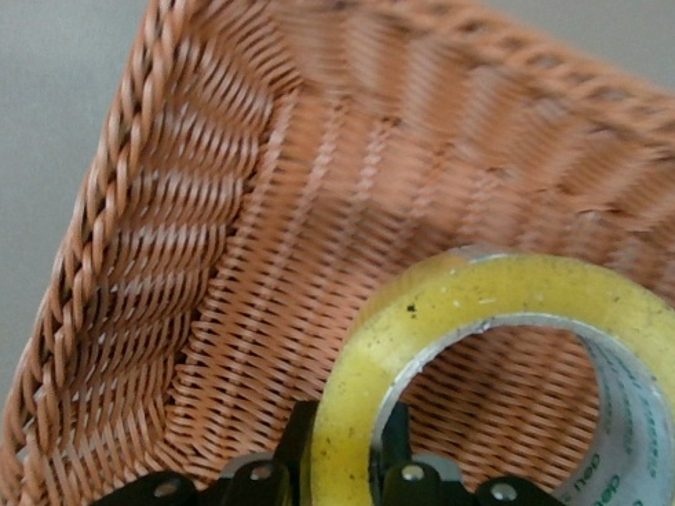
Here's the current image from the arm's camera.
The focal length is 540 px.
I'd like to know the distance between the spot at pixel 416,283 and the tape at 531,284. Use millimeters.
29 mm
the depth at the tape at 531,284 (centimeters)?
12.6 cm
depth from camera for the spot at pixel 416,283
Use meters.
0.137 m
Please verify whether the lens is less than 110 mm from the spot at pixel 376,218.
No
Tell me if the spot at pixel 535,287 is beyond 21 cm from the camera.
No
